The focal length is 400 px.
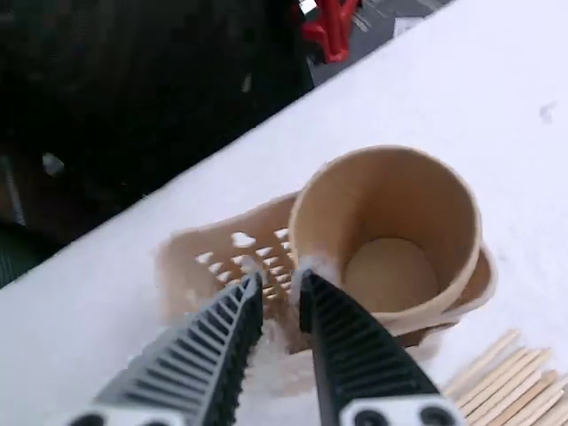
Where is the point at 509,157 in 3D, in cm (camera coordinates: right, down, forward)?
(18.1, -3.9, 31.3)

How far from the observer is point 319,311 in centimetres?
11.8

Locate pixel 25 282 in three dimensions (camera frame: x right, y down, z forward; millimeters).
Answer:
(-231, 69, 375)

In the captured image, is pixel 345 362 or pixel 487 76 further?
pixel 487 76

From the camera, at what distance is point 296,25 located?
22.28 inches

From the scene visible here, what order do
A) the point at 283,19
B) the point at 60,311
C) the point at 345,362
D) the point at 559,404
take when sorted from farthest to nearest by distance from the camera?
the point at 283,19
the point at 60,311
the point at 559,404
the point at 345,362

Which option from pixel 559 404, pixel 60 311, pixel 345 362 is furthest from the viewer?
pixel 60 311

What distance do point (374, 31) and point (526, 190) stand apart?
83.4 cm

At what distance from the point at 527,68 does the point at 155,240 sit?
35.2 centimetres

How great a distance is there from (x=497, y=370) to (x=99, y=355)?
0.990 ft

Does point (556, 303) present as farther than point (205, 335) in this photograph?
Yes

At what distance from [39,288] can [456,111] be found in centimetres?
39.9

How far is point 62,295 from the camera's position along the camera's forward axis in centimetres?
36.4

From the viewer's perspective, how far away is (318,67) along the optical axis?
1005 mm

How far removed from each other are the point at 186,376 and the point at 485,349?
248 mm

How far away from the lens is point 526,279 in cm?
28.1

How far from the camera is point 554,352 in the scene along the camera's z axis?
0.865 feet

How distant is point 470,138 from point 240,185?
7.73 inches

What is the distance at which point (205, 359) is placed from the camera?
97mm

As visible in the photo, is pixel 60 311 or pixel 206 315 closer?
pixel 206 315

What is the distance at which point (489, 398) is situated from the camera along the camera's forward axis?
0.848 feet

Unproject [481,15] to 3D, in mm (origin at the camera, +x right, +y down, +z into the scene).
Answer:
(189, -176, 370)

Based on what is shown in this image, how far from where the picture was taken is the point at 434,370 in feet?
0.90
